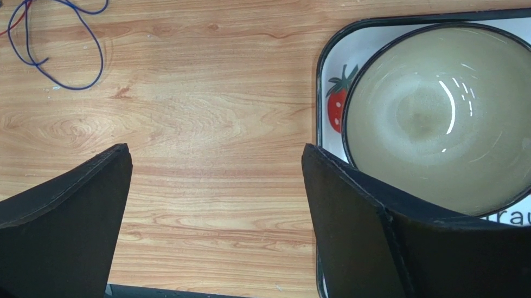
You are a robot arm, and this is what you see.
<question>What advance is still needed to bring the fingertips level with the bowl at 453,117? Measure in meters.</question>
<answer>0.084 meters</answer>
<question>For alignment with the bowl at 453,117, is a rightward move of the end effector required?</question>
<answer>yes</answer>
